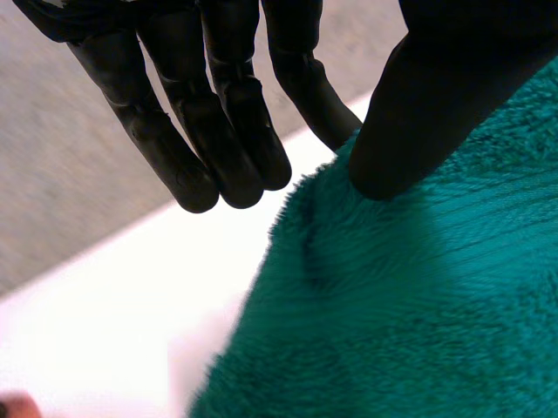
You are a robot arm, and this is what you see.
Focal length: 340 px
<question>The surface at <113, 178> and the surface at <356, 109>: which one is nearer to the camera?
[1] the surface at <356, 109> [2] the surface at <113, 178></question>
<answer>[2] the surface at <113, 178></answer>
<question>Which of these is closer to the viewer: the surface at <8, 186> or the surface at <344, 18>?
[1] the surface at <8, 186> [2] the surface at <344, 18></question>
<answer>[1] the surface at <8, 186></answer>
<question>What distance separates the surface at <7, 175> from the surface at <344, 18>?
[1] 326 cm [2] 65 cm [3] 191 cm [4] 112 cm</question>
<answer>[2] 65 cm</answer>
